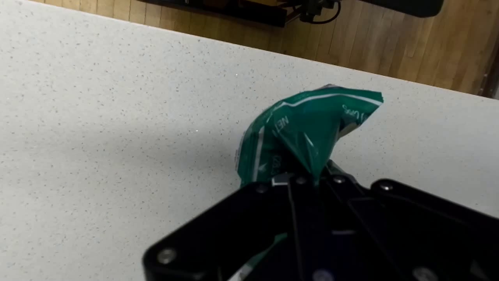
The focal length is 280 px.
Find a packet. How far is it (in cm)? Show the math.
Pixel: (308, 121)
Opposite edges: (271, 105), (330, 155)
Apparent span = √((330 − 271)² + (155 − 105)²) = 77 px
Physical span ≈ 4.0 cm
Distance from the camera = focal length × physical span / apparent span = 280 × 4.0 / 77 = 14.5 cm
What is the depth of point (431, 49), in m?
1.49
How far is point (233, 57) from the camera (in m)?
0.41
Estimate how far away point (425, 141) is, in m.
0.53
